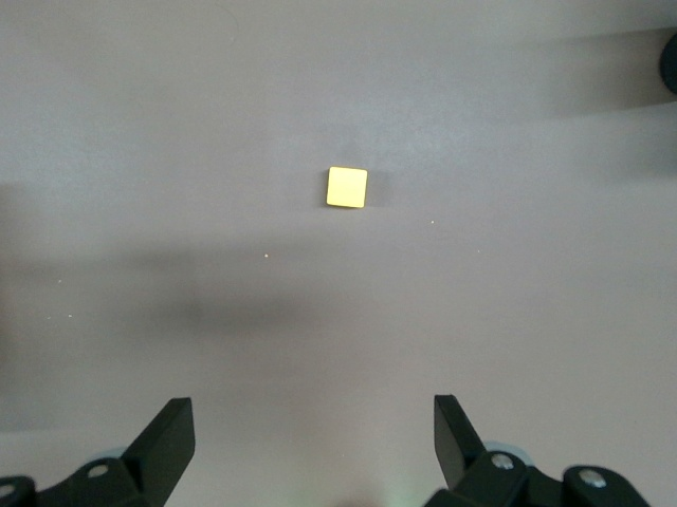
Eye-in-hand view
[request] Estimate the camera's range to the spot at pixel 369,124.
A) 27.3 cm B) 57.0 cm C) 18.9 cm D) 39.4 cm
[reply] B)
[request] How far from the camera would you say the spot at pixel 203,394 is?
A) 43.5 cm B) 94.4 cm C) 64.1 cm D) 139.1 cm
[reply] C)
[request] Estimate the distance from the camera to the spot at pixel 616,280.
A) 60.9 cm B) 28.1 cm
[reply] A)
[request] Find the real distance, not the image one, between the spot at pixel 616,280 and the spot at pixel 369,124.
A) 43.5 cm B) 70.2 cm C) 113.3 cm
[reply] A)
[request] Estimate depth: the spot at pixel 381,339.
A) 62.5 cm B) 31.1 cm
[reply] A)
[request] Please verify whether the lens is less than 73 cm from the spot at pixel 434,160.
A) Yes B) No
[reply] A)
